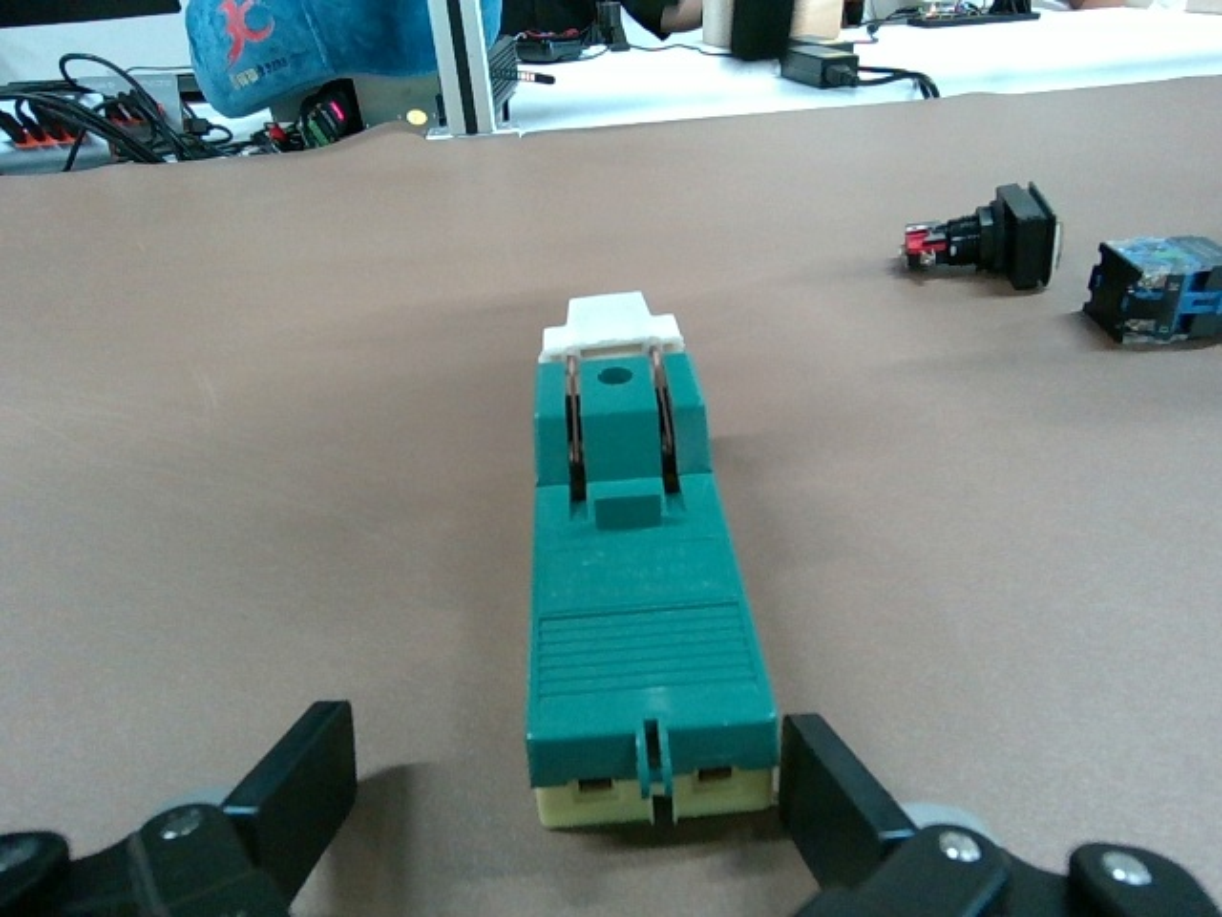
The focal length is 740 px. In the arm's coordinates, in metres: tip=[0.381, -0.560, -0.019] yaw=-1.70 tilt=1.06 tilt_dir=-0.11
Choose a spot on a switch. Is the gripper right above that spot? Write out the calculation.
Switch: at (642, 572)
Going straight down, the gripper lands at: (570, 746)
Error right in the image ≈ 0.018 m
Error up in the image ≈ 0.012 m
Image right, in the arm's axes = (cos(yaw), sin(yaw)) = (cos(-1.70), sin(-1.70)) = (-0.129, -0.992)
Image up, in the arm's axes = (-sin(yaw), cos(yaw)) = (0.992, -0.129)
Move = error right · image right + error up · image up = 0.018 · (-0.129, -0.992) + 0.012 · (0.992, -0.129) = (0.010, -0.019) m
New position = tip + move = (0.381, -0.560) + (0.010, -0.019) = (0.391, -0.579) m
Length of the move = √(0.010² + (-0.019)²) = 0.021 m
Lined up (within 0.02 m)? 0.021 ≥ 0.02, so no
